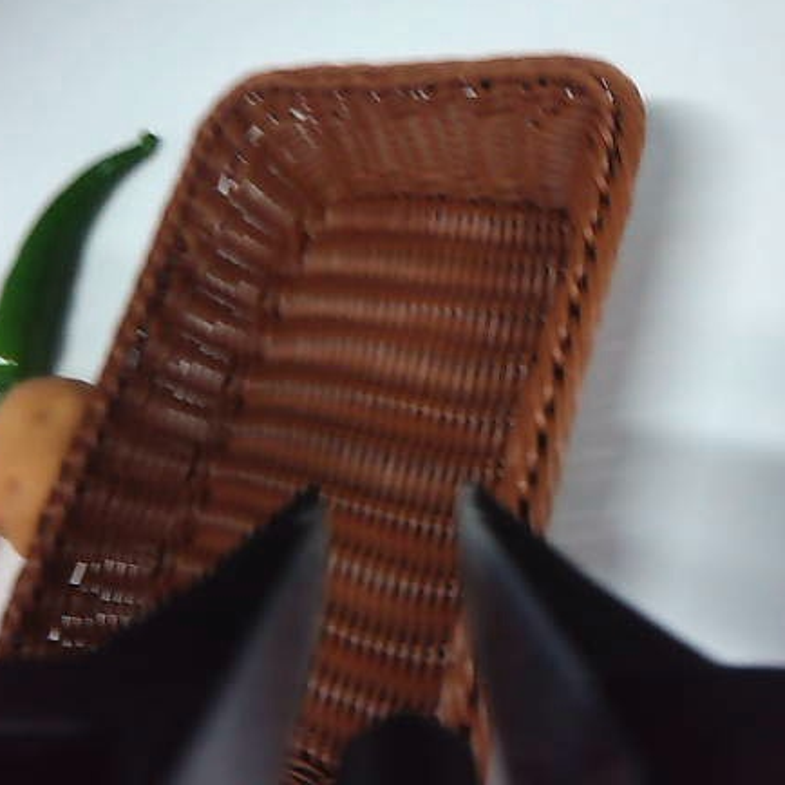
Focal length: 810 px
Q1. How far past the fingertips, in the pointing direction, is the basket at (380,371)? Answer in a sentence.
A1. The gripper's remaining advance to be level with the basket at (380,371) is 0.22 metres.

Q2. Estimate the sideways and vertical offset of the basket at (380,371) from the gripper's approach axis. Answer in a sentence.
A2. In gripper coordinates, pointing the fingers straight at the basket at (380,371) calls for a shift of 0.01 metres to the left and 0.06 metres down.

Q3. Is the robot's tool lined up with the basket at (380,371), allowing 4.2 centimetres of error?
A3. Nope.

